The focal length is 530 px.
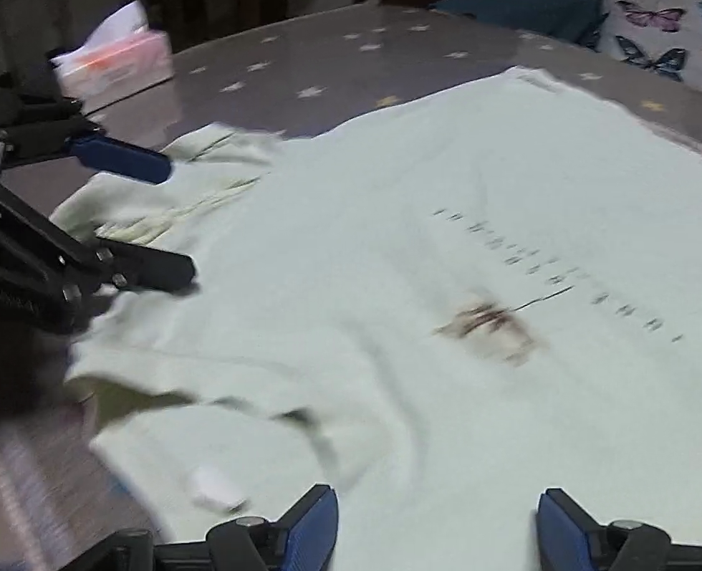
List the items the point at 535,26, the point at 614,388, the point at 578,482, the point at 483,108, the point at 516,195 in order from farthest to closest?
the point at 535,26
the point at 483,108
the point at 516,195
the point at 614,388
the point at 578,482

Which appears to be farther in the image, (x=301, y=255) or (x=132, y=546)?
(x=301, y=255)

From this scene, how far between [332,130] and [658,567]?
0.350 meters

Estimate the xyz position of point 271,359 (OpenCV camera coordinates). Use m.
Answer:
(-0.032, 0.029, 0.211)

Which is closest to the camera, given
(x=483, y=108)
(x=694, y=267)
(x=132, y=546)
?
(x=132, y=546)

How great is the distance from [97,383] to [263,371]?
2.94 inches

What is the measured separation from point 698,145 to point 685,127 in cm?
3.6

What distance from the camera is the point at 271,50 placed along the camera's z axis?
586 mm

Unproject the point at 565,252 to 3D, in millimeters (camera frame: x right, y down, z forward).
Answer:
(108, -19, 256)

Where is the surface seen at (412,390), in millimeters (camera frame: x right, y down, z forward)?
(23, 38, 193)

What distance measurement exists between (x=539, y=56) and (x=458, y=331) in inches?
17.90

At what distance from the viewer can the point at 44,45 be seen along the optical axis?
355.0 centimetres

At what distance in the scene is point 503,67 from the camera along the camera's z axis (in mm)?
498

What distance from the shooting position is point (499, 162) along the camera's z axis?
13.08 inches

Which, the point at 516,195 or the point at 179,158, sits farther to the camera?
the point at 179,158

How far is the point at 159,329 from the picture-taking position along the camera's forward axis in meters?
0.230

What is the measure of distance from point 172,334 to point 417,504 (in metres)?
0.131

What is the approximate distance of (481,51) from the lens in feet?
1.786

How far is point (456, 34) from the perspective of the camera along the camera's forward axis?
60.7cm

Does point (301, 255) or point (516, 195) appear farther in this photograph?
point (516, 195)

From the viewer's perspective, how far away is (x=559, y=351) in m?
0.203

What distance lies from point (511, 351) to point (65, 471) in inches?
7.35

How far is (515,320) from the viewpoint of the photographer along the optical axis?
0.218m
